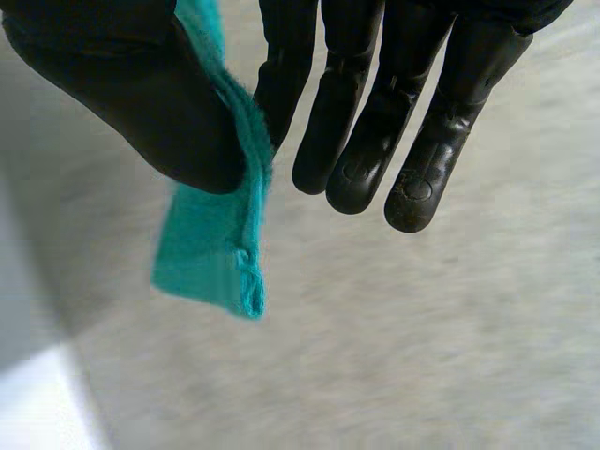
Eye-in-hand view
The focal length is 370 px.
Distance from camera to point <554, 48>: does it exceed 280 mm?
yes
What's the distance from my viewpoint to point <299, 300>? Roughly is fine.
Roughly 569 mm.
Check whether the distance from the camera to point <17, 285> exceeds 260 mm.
yes
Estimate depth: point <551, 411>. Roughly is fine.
About 583 mm from the camera.
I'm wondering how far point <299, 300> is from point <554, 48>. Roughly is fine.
About 610 mm.
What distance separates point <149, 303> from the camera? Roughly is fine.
Approximately 554 mm.
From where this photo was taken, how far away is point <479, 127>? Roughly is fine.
Around 608 mm.
